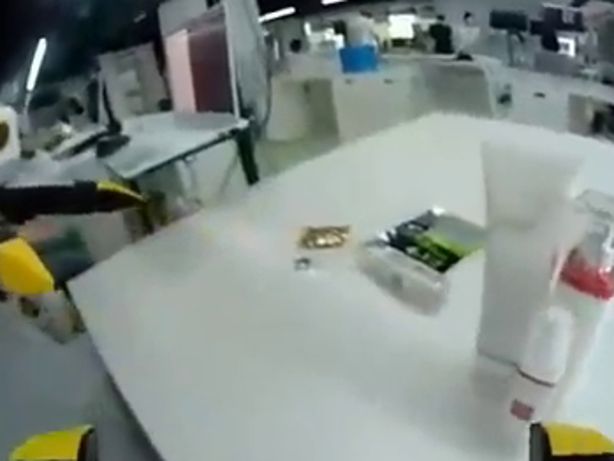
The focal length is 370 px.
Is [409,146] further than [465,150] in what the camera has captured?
Yes

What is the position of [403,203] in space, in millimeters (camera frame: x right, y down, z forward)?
(154, -45, 584)

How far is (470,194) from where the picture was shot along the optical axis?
580 mm

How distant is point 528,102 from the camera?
6.432 ft

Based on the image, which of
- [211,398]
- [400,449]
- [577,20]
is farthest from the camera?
[577,20]

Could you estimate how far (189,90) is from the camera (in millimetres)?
816

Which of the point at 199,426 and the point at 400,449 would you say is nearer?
the point at 400,449

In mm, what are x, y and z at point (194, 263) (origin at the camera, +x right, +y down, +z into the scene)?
(-163, 45, 521)

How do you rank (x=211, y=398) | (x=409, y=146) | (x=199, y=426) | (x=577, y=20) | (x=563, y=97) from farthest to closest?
(x=577, y=20) → (x=563, y=97) → (x=409, y=146) → (x=211, y=398) → (x=199, y=426)

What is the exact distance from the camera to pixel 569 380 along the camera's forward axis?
0.628 ft

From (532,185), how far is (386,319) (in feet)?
0.69

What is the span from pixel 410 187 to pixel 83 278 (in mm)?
583

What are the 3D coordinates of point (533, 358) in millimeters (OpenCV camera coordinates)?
(123, 66, 166)

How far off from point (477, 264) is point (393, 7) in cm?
541.5

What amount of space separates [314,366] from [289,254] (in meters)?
0.20

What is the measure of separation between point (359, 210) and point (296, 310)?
243 mm

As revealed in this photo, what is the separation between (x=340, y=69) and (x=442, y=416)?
328.6 cm

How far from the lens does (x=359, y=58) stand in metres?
2.99

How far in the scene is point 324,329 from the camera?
0.35 metres

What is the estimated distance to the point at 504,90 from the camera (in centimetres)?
206.1

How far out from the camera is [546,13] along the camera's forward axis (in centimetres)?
342.6

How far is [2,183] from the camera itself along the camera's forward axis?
229mm

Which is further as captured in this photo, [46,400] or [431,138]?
[431,138]
